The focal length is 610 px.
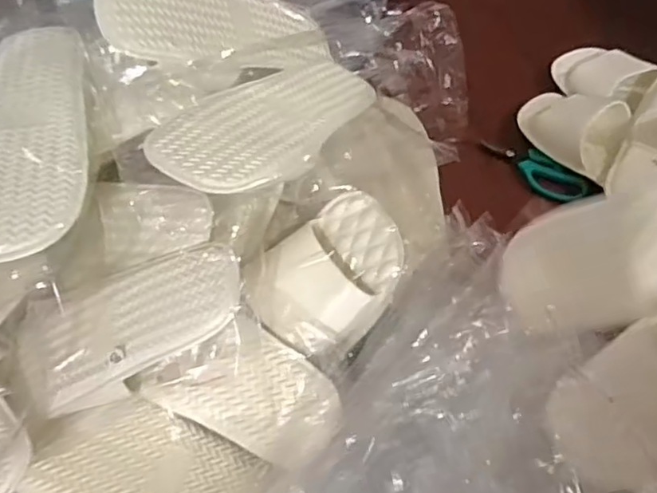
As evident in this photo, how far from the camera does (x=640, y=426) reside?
397 millimetres

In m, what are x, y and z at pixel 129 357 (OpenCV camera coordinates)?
(-0.139, 0.079, 0.440)

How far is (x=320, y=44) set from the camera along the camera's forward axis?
2.029 ft

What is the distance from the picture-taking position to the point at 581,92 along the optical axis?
29.67 inches

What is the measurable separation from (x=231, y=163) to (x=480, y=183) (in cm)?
33.8

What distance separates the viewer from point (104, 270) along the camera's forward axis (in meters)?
0.50

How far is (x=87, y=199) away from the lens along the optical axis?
476mm

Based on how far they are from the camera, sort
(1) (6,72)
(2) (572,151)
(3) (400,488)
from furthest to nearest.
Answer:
(2) (572,151) > (1) (6,72) > (3) (400,488)

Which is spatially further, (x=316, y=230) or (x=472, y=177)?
(x=472, y=177)

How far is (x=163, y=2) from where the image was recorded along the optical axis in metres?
0.51

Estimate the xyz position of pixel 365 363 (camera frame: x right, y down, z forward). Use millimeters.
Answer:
(31, 96, 496)

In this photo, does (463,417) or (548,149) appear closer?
(463,417)

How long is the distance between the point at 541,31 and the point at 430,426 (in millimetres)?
641

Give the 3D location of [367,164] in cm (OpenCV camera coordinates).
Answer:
(4.2, -8.6, 63.9)

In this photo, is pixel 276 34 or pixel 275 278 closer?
pixel 275 278

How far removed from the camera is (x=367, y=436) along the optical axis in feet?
1.60

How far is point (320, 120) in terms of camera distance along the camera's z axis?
52.3cm

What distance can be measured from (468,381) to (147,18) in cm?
39.4

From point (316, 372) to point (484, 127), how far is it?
0.40 meters

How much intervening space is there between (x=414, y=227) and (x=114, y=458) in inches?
14.32

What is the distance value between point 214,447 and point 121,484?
0.08 meters

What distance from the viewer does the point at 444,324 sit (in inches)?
20.06

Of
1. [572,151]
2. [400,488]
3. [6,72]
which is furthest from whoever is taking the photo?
[572,151]
